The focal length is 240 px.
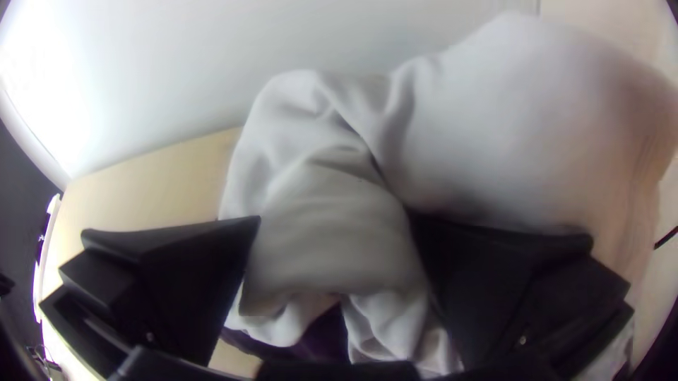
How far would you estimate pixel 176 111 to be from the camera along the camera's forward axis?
436 mm

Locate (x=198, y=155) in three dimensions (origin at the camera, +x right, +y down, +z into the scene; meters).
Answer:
(-0.214, -0.009, 0.322)

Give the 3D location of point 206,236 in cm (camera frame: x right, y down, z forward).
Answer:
(-4.1, 2.3, 6.3)

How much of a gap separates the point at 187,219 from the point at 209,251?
25.0 cm

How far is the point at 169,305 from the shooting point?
43 millimetres

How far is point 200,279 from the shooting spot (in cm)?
5.8

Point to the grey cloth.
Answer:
(331, 225)

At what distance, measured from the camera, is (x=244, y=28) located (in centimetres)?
33.2

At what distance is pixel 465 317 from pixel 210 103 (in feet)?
1.684

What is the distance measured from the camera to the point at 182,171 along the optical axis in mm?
311

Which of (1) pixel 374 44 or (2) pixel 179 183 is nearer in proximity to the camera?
(2) pixel 179 183

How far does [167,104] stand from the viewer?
418mm

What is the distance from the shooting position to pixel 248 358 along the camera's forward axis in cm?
15.6

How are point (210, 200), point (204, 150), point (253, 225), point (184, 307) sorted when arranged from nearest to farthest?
point (184, 307) → point (253, 225) → point (210, 200) → point (204, 150)

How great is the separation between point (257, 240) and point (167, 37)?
431mm

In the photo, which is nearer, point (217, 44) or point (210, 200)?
point (210, 200)

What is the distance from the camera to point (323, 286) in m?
0.073

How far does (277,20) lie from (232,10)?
79mm
